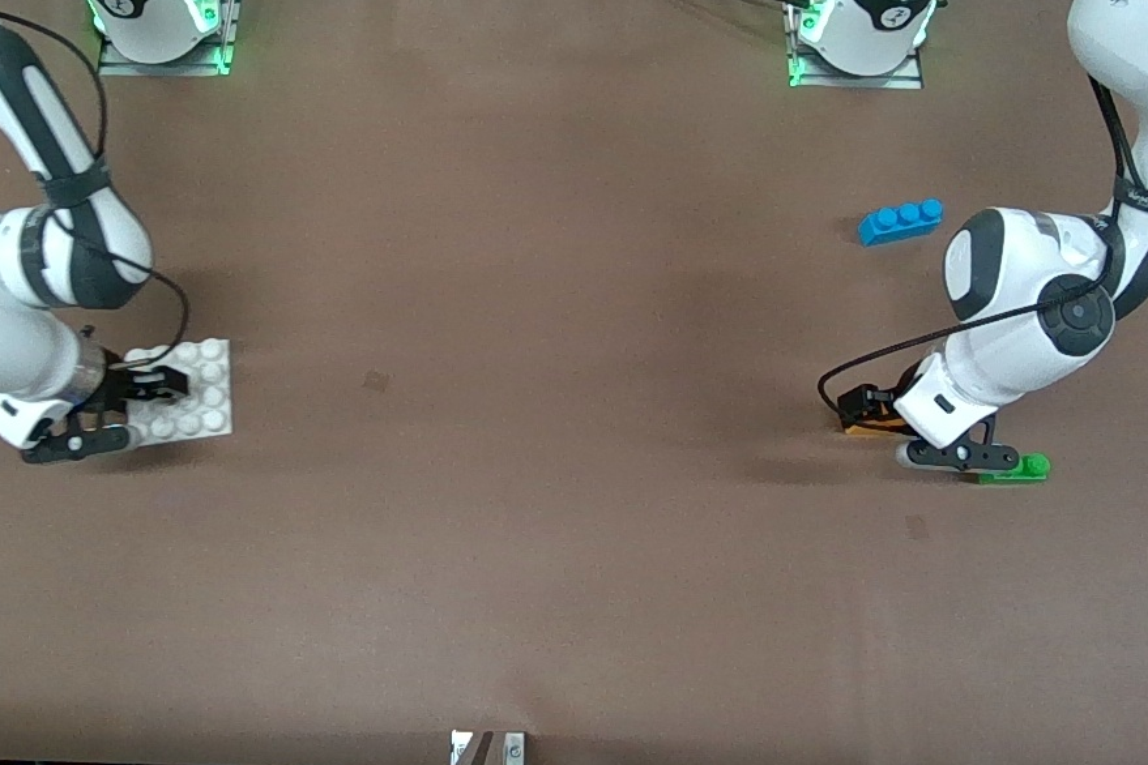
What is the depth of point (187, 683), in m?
0.99
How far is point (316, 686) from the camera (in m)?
0.99
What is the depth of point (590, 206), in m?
1.19
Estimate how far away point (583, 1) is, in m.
1.29
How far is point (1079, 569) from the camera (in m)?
1.03
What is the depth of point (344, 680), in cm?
99.2
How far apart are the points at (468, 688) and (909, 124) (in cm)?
99.1
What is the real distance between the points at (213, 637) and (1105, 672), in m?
1.04
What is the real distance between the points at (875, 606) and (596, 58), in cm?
83.9
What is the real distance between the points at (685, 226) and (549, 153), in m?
0.22
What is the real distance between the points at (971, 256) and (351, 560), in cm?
74.7
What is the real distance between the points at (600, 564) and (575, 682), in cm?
13.8
